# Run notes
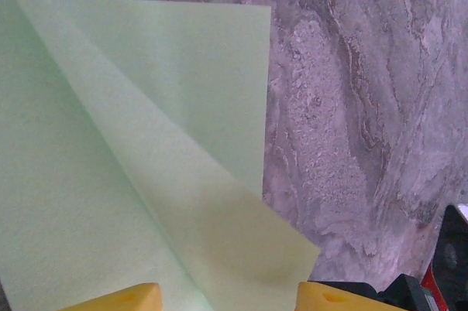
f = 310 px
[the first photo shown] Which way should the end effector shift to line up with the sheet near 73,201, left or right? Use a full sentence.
To line up with the sheet near 73,201, the gripper must shift left.
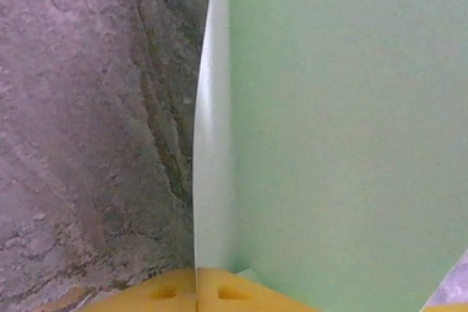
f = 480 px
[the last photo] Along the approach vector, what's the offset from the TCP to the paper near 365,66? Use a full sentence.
Along the tool axis, the paper near 365,66 sits beyond the tool tip by 0.020 metres.
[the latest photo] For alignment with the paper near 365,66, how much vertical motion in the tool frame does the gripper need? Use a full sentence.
In tool coordinates, the vertical delta from the gripper's pointing axis to the paper near 365,66 is 0.040 metres up.
